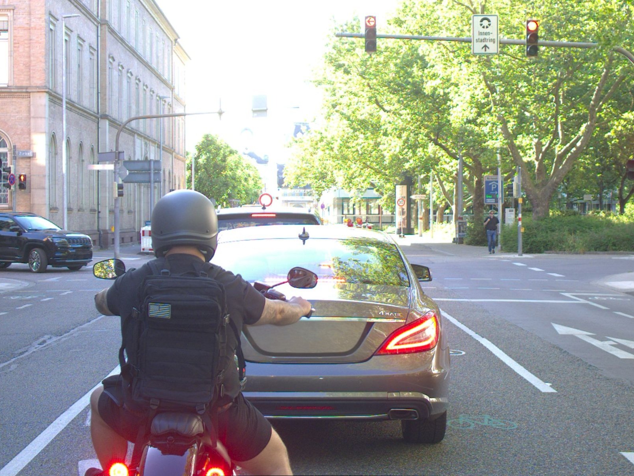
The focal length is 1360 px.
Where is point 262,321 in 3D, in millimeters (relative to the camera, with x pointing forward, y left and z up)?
(5128, 207, -315)

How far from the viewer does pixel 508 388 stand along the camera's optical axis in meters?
12.0

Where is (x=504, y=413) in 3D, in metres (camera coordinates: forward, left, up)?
(10.51, -1.45, -1.34)

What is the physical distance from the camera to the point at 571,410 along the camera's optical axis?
1081 cm

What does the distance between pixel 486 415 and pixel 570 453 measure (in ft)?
5.27

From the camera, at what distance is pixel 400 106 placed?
71.9 metres

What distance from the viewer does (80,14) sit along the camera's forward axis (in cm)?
4854

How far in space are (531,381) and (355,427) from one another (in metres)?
4.85

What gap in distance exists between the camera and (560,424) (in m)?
9.99

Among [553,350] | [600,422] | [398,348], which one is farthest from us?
[553,350]

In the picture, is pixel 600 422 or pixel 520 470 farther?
pixel 600 422

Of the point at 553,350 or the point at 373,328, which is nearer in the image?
the point at 373,328

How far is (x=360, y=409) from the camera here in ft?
25.6

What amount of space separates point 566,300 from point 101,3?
3744cm

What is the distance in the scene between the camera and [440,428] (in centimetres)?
868

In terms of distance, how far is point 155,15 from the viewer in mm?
75143

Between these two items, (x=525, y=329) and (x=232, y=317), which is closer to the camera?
(x=232, y=317)

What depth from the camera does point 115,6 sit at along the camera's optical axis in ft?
199

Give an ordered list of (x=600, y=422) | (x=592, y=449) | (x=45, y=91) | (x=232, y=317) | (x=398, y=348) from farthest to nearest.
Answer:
(x=45, y=91)
(x=600, y=422)
(x=592, y=449)
(x=398, y=348)
(x=232, y=317)

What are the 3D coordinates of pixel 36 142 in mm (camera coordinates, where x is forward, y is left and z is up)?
(48330, 10004, 3355)

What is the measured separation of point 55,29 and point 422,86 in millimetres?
25269

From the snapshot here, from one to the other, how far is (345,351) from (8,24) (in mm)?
42730

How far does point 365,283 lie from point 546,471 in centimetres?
157
